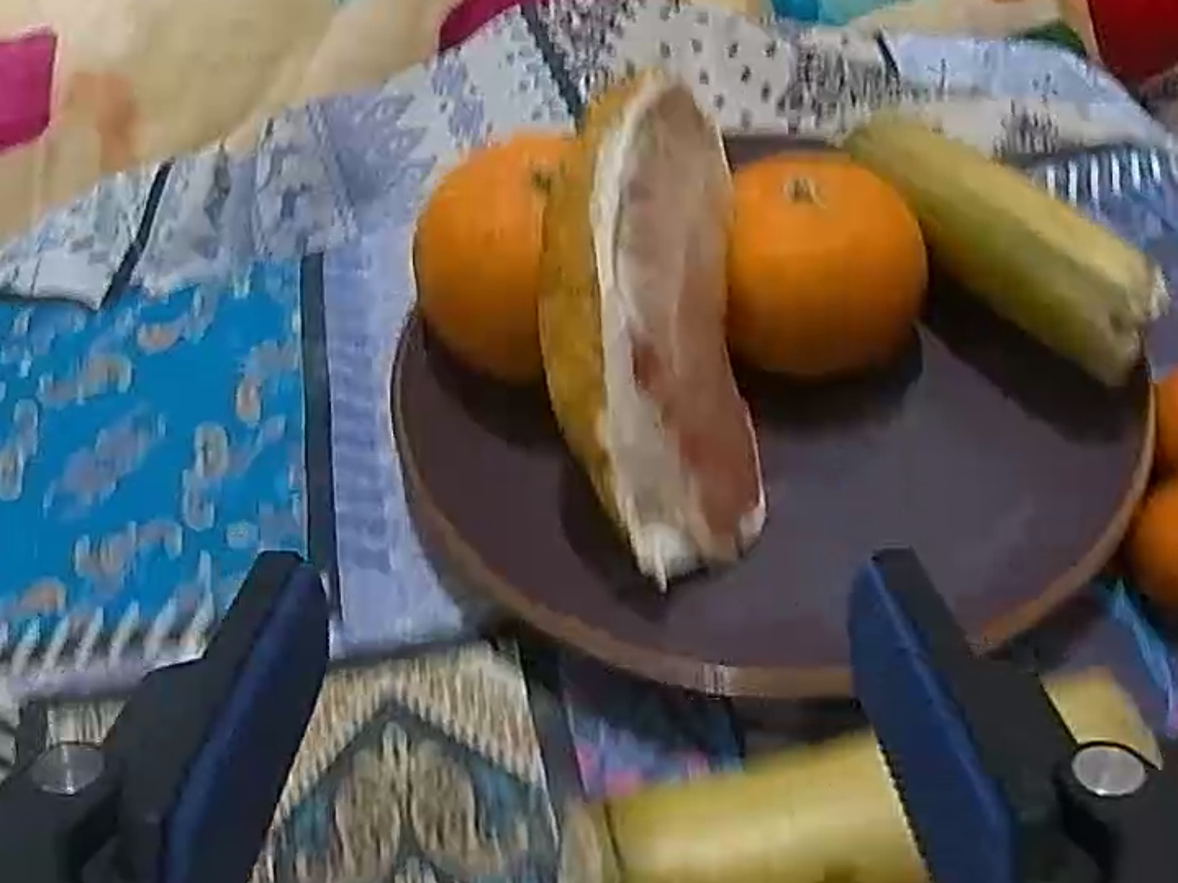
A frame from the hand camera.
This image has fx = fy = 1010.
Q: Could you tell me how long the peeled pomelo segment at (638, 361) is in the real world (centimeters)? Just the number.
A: 10.8
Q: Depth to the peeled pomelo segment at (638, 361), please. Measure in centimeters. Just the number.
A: 20.3
